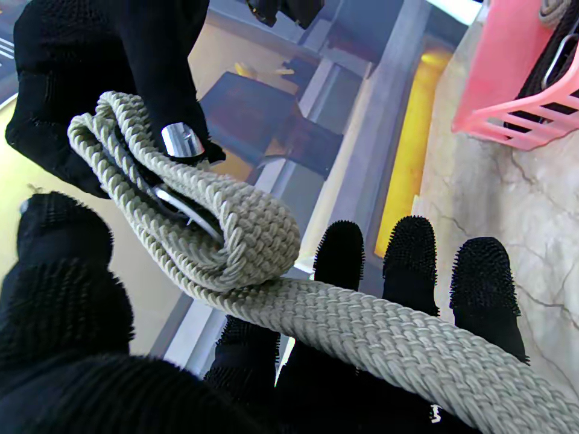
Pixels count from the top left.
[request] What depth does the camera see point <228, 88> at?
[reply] 61.1 cm.
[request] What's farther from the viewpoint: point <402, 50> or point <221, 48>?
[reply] Point <402, 50>.
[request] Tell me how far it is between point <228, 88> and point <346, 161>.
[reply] 24.9 cm.
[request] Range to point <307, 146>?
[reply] 58.9 cm.
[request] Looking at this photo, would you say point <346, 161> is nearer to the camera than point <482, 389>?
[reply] No.
